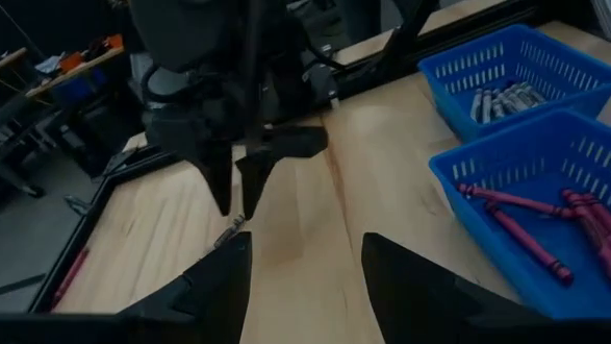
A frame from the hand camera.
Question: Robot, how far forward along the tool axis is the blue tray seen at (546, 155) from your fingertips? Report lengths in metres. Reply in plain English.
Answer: The fingertips would draw level with the blue tray seen at (546, 155) after a forward move of 0.176 metres.

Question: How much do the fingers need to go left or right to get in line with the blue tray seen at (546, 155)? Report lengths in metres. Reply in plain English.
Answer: To be in line with the blue tray seen at (546, 155), the fingertips should slide 0.212 metres to the right.

